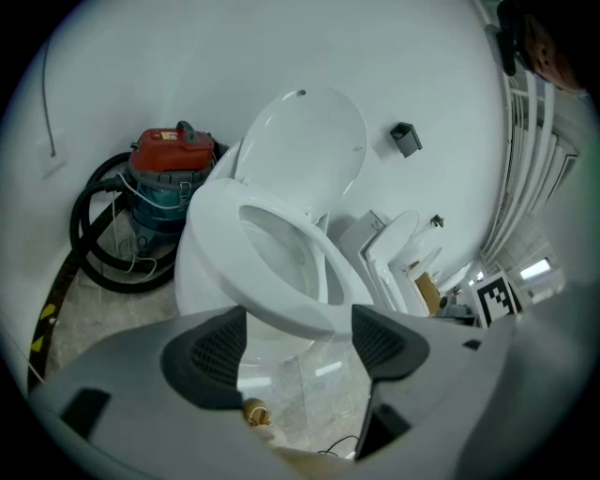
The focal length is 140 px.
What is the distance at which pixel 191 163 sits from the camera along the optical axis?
36.6cm

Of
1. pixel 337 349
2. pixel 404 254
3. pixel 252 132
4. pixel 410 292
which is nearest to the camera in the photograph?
pixel 252 132

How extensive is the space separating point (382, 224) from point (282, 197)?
0.617 meters

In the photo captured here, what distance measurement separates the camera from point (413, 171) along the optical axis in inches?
31.05

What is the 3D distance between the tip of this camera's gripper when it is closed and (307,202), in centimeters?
41.8

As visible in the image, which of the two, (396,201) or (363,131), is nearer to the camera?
(363,131)

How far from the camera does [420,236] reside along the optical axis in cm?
133.0

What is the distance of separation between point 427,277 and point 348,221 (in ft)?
5.431

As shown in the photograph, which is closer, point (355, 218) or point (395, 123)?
point (395, 123)

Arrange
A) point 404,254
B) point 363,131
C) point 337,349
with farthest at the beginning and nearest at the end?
1. point 404,254
2. point 337,349
3. point 363,131

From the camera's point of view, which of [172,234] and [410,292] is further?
[410,292]

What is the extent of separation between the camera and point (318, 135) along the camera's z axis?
0.372 metres

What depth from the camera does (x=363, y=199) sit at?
937mm

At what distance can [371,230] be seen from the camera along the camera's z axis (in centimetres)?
79.4

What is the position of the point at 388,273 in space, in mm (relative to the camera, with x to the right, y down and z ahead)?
(631, 237, 883)

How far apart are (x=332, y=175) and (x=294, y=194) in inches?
5.64

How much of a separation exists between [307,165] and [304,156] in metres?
0.031

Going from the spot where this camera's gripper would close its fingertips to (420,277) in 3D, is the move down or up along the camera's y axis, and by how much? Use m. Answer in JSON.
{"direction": "down", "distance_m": 0.486}

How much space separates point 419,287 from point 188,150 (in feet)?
8.408

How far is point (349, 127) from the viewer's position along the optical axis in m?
0.368

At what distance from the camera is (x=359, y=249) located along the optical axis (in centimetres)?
81.9

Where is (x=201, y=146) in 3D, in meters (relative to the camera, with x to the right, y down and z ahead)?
(-0.327, -0.312, 0.371)

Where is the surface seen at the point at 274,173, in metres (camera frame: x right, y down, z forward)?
(-0.074, -0.201, 0.409)

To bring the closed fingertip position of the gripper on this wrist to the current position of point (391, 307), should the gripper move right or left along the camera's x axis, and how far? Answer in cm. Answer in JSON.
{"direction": "right", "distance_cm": 43.8}

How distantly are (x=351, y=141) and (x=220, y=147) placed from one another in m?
0.547

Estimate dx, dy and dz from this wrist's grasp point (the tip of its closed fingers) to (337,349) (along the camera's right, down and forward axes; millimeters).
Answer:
(238, 631, 627)

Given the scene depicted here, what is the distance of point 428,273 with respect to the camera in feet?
5.654
